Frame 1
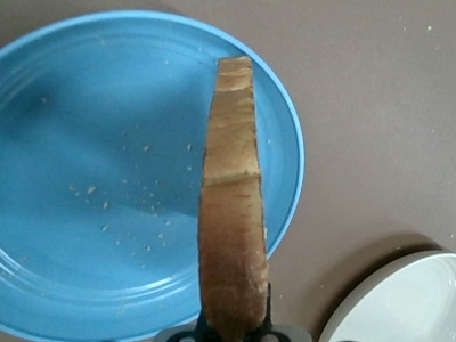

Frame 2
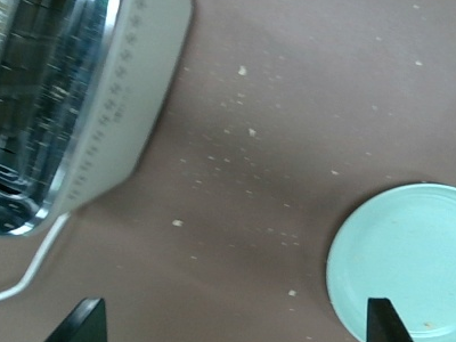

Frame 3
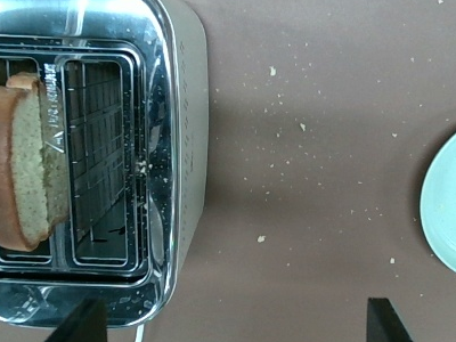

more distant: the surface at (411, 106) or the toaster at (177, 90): surface at (411, 106)
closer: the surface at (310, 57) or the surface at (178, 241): surface at (178, 241)
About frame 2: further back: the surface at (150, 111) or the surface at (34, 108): surface at (150, 111)
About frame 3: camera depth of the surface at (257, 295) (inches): 20.5
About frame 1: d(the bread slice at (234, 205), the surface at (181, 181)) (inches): 6.3
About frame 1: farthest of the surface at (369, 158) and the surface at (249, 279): surface at (369, 158)
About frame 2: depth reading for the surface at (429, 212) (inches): 17.9
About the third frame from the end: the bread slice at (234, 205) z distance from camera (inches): 4.6
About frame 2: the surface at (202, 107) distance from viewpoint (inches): 18.9
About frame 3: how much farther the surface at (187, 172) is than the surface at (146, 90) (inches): 2.3
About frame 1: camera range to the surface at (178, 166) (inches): 10.6
